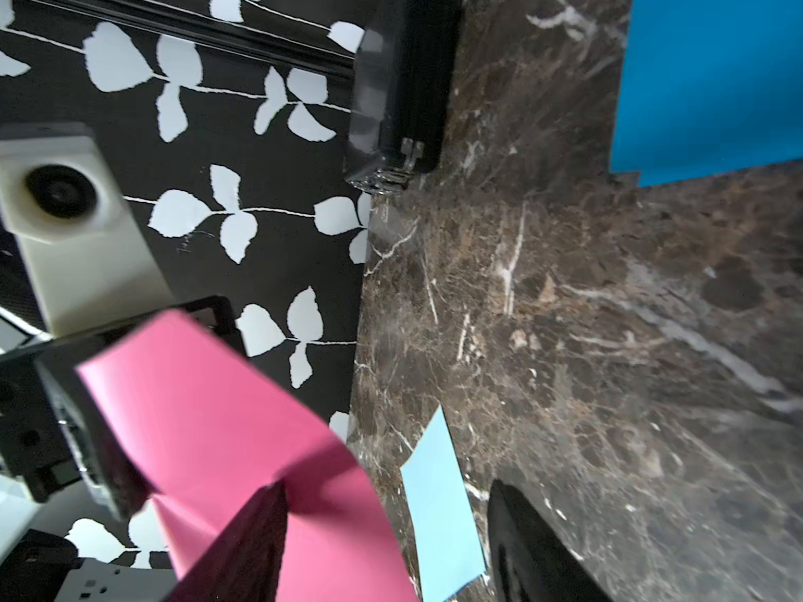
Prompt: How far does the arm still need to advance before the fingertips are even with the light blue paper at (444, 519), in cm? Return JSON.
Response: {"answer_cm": 12.5}

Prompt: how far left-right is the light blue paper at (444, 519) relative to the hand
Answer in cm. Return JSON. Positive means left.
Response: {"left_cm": -5.1}

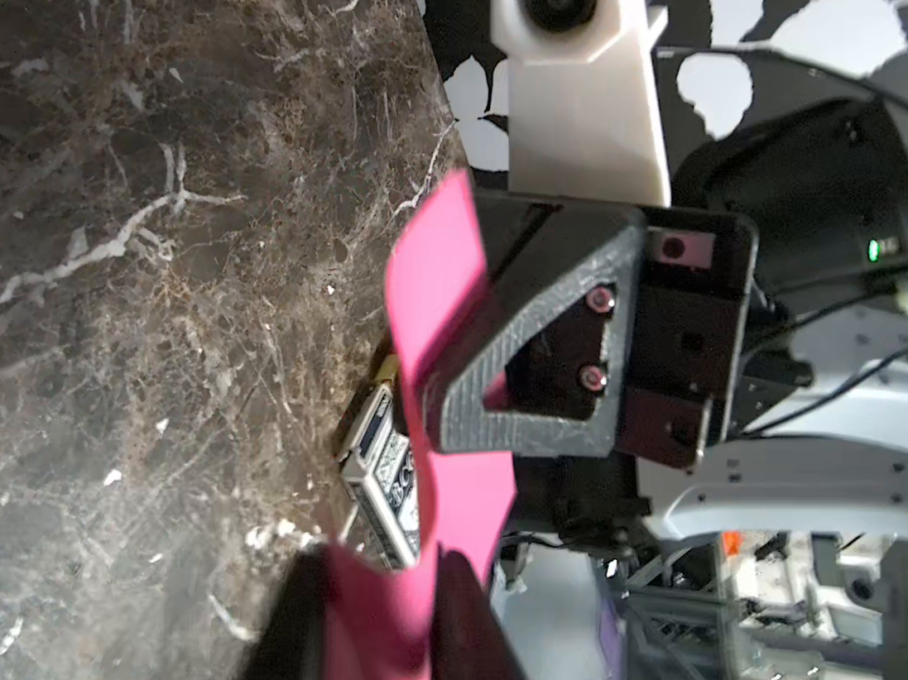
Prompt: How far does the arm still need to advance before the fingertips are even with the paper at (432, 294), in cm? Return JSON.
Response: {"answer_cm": 3.5}

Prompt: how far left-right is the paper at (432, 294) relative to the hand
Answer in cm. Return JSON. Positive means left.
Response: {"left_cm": -1.0}

